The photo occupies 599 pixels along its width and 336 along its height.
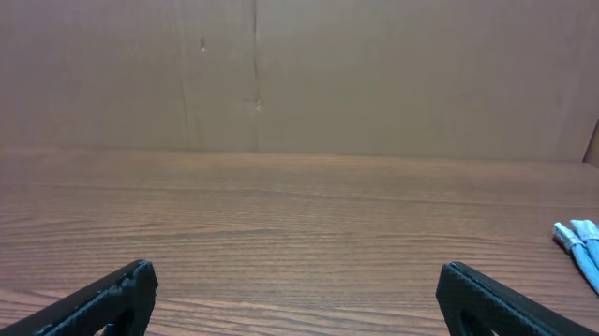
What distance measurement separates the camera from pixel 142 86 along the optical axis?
60.4 centimetres

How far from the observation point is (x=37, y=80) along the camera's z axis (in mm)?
606

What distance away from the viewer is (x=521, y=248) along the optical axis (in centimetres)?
38.1

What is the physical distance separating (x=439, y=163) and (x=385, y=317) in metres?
0.402

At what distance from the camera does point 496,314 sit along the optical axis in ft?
0.228

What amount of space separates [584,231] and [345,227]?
0.297 metres

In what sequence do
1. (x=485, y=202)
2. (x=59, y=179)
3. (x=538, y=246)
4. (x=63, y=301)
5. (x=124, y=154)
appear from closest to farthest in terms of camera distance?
(x=63, y=301), (x=538, y=246), (x=485, y=202), (x=59, y=179), (x=124, y=154)

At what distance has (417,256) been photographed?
366mm

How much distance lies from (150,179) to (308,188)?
0.925 ft

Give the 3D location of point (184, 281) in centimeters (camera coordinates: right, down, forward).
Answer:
(-12.5, 12.3, 32.7)

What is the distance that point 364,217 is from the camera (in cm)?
43.7

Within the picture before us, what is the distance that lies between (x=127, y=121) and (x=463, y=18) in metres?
0.683

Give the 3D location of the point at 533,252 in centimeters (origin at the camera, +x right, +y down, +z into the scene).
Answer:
(28.9, 10.4, 37.4)

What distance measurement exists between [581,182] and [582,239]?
0.775 feet

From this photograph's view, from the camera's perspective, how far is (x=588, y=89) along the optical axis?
574 millimetres

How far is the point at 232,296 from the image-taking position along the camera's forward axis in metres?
0.310

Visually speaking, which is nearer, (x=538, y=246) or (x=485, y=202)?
(x=538, y=246)

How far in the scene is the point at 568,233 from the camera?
0.382m

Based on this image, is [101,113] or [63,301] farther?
[101,113]

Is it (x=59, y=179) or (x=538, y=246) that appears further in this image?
(x=59, y=179)

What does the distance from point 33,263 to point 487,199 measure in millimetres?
627

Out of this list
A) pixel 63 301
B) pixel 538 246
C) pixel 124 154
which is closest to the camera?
pixel 63 301

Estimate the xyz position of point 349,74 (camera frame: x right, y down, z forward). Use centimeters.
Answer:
(9.5, -17.9, 58.1)
